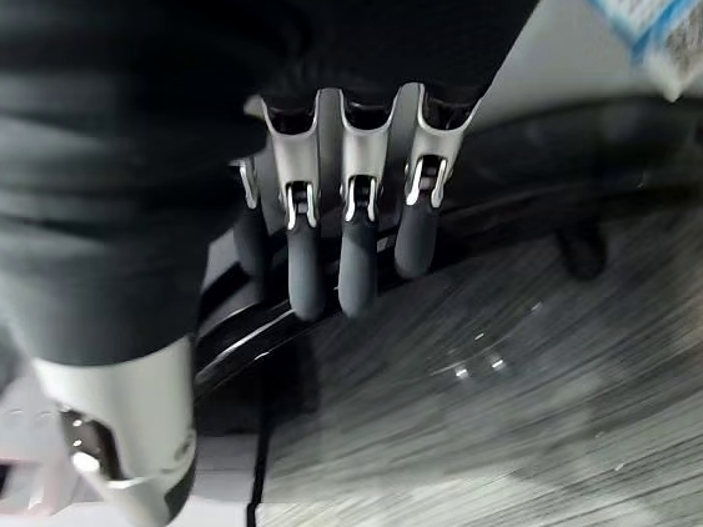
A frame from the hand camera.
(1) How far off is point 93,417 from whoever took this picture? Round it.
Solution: 6 centimeters
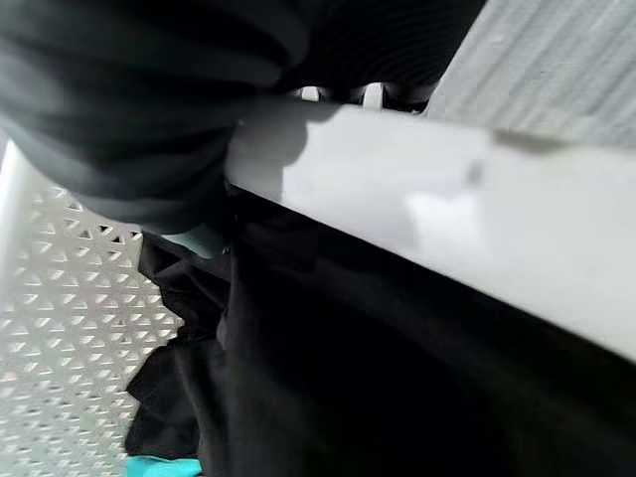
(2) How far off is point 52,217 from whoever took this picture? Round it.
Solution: 15 centimeters
